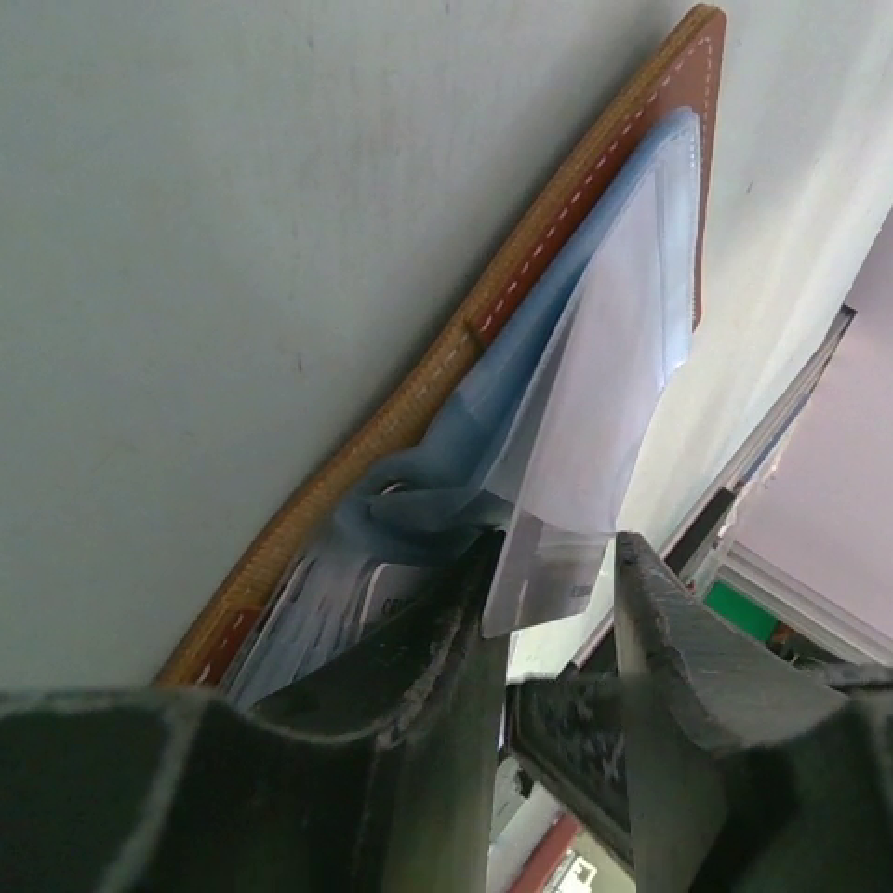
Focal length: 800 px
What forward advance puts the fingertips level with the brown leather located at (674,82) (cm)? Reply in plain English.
Along where the gripper points, the separation between its tips and the brown leather located at (674,82) is 3.0 centimetres.
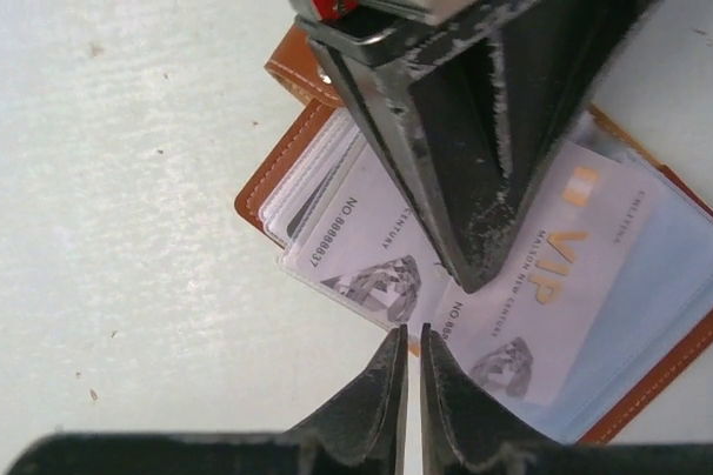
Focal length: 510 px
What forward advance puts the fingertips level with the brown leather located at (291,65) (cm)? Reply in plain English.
Along where the gripper points, the separation between its tips and the brown leather located at (291,65) is 6.2 centimetres.
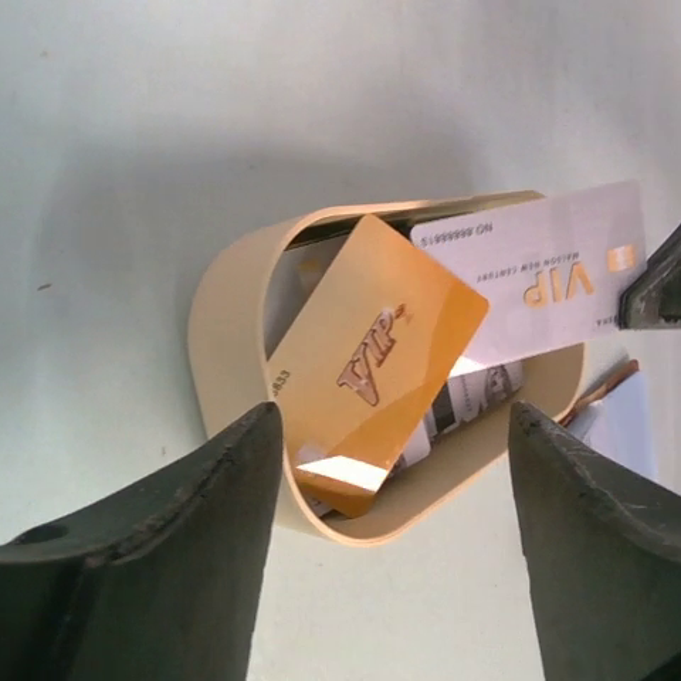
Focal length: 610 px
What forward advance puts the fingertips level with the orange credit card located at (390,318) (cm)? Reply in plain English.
Along where the gripper points, the separation between its tips and the orange credit card located at (390,318) is 5.1 centimetres.
